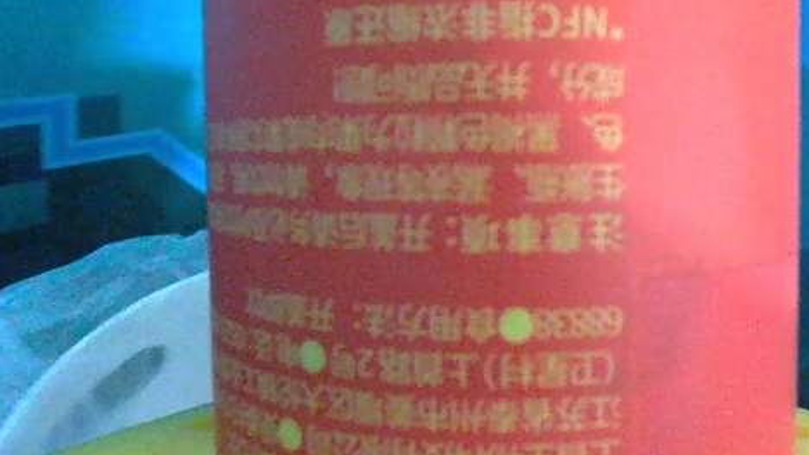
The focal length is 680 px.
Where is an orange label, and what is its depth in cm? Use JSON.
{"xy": [503, 132], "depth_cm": 4.9}
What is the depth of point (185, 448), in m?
0.072
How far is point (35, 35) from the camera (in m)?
0.349
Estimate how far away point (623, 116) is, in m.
0.050
